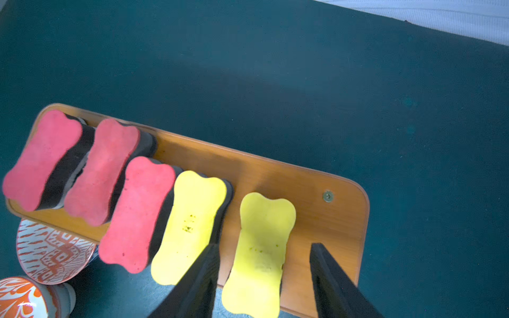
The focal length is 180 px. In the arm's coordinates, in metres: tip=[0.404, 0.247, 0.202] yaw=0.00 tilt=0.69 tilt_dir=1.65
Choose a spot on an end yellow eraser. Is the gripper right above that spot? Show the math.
End yellow eraser: at (261, 228)
Going straight down, the gripper lands at: (267, 249)
Offset right in the picture ~ -0.004 m
Offset up in the picture ~ 0.012 m
Picture right, in the arm's axes = (cos(yaw), sin(yaw)) = (cos(0.00), sin(0.00)) = (1.000, 0.000)
Picture up, in the arm's axes = (-sin(yaw), cos(yaw)) = (0.000, 1.000)
Move = offset right * picture right + offset up * picture up = -0.004 * (1.000, 0.000) + 0.012 * (0.000, 1.000) = (-0.004, 0.012) m
New position = tip + move = (0.404, 0.247) + (-0.004, 0.012) = (0.400, 0.259) m
Distance to move = sqrt((-0.004)**2 + 0.012**2) = 0.013 m
Lined up (within 0.02 m)? 0.013 < 0.02, so yes
